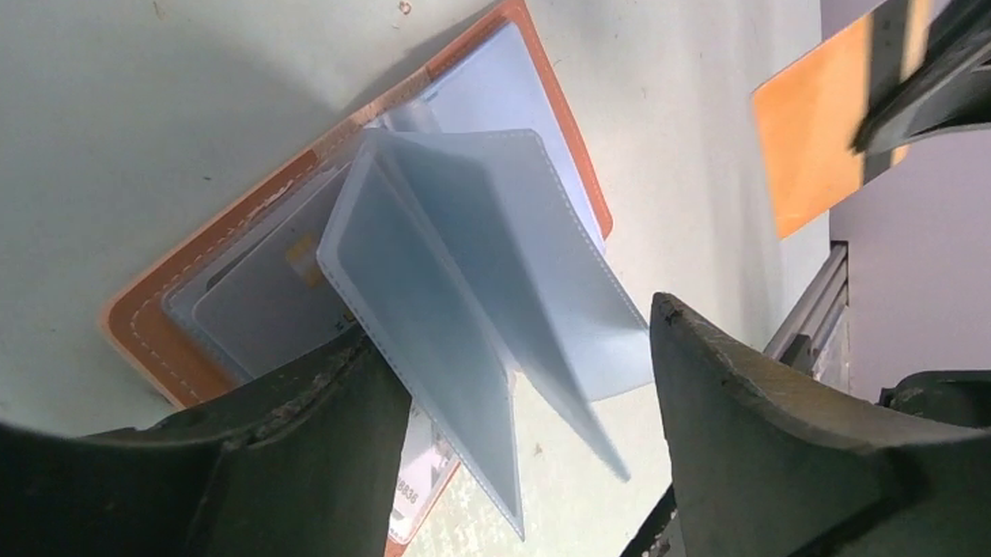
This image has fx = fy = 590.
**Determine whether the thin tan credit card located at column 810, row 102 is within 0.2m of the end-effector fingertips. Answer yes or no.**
yes

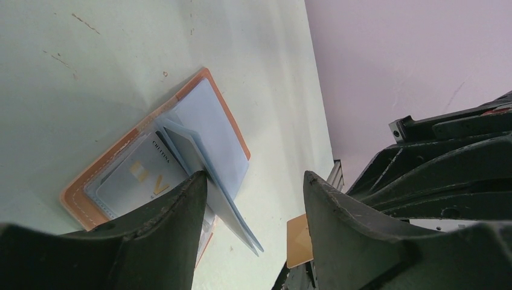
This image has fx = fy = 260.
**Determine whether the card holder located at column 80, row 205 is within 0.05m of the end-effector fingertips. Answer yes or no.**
no

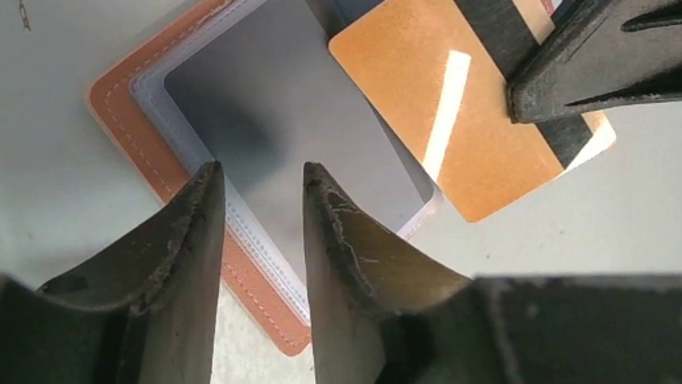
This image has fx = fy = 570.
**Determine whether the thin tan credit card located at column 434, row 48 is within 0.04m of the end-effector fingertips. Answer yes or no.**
no

